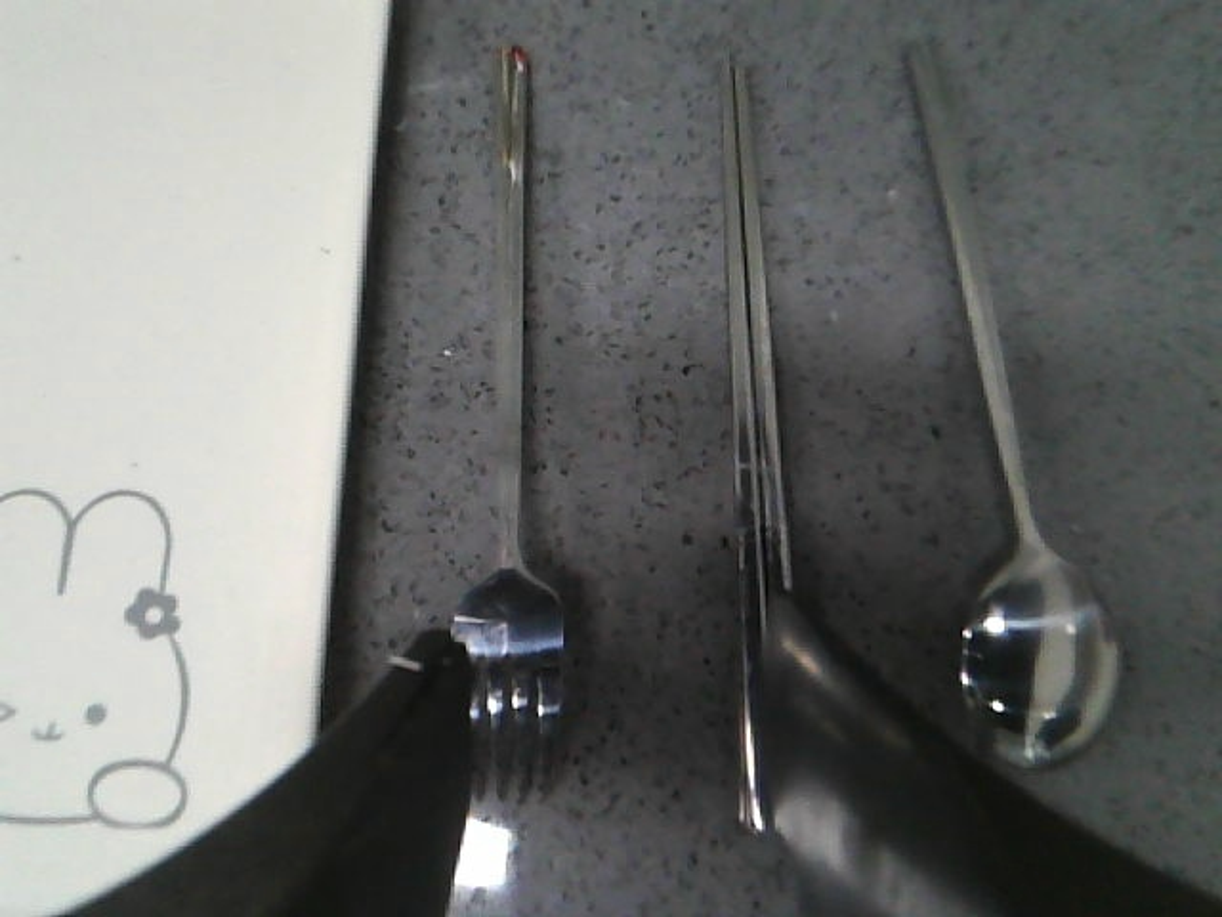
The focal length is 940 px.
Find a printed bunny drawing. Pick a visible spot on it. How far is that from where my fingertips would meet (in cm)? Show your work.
Where the fingertips would meet: at (629, 694), depth ≈ 11.7 cm
Printed bunny drawing: at (96, 688), depth ≈ 20.9 cm
Forward = object depth - fingertip depth = 20.9 - 11.7 = 9.2 cm
Right of the fingertips ≈ -11.5 cm
Down from the fingertips ≈ 2.4 cm
Total distance = sqrt(forward^2 + right^2 + down^2) = sqrt(9.2^2 + (-11.5)^2 + 2.4^2) = 14.9 cm
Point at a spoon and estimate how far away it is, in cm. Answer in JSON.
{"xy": [1041, 650], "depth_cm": 21.9}
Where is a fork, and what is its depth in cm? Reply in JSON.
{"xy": [510, 619], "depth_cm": 20.7}
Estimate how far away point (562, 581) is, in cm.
22.0
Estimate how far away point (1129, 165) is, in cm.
24.9
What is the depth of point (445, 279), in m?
0.23
